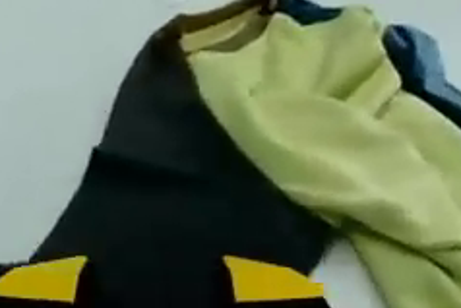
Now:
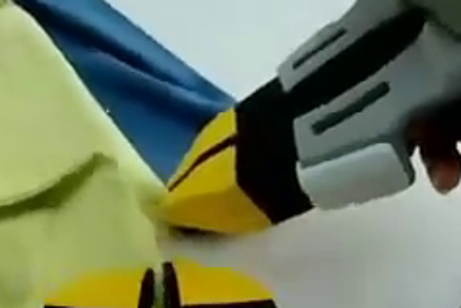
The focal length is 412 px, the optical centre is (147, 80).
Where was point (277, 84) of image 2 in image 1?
out of view
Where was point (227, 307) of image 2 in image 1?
on the gripper
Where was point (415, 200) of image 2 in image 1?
out of view
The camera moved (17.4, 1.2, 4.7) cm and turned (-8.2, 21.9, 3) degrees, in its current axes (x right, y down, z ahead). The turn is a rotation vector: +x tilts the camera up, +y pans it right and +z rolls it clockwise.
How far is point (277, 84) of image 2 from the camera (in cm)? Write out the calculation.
Same point in image 1: out of view, so can't triangulate
Depth by eye ≈ 15.1 cm
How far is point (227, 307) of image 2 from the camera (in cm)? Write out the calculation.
Same point in image 1: it moves with the camera, so can't triangulate
Depth by eye ≈ 8.0 cm
